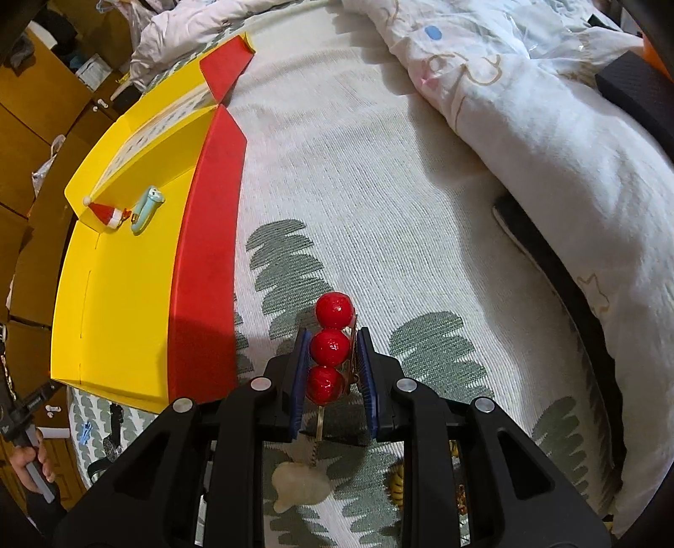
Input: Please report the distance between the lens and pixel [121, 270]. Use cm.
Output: It's 23.4 cm away.
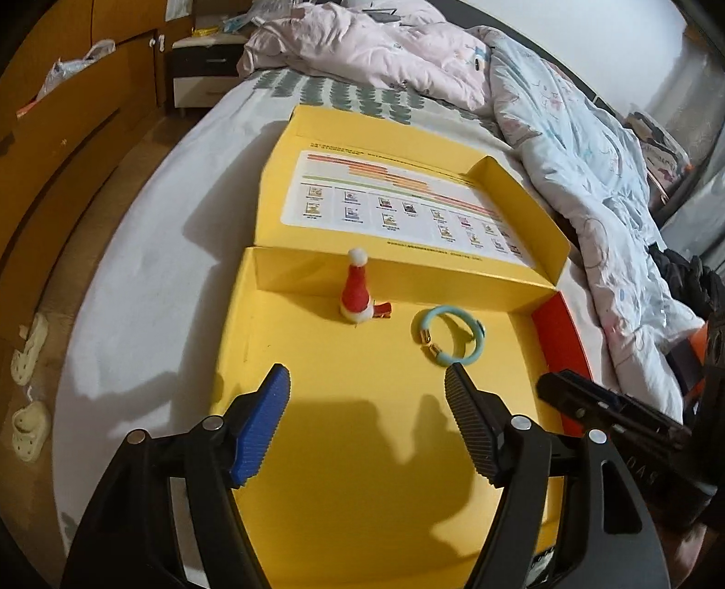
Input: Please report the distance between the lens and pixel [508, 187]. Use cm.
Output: It's 36.3 cm away.
